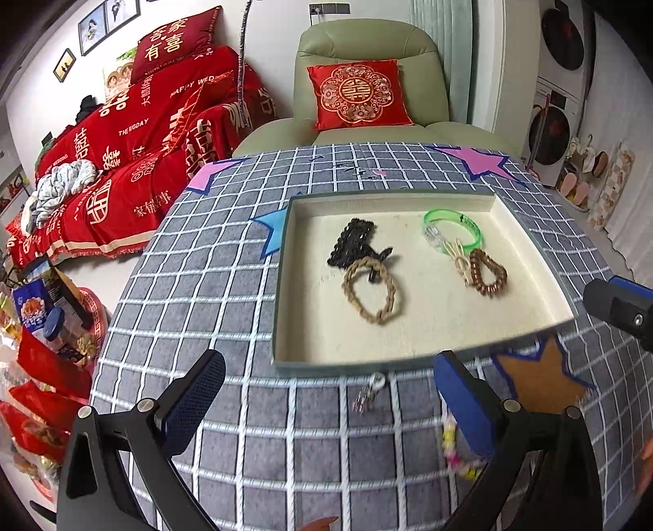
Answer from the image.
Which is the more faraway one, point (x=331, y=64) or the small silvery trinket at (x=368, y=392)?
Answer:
point (x=331, y=64)
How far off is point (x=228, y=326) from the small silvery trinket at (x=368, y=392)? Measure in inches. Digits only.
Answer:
5.6
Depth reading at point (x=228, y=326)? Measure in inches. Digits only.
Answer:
9.0
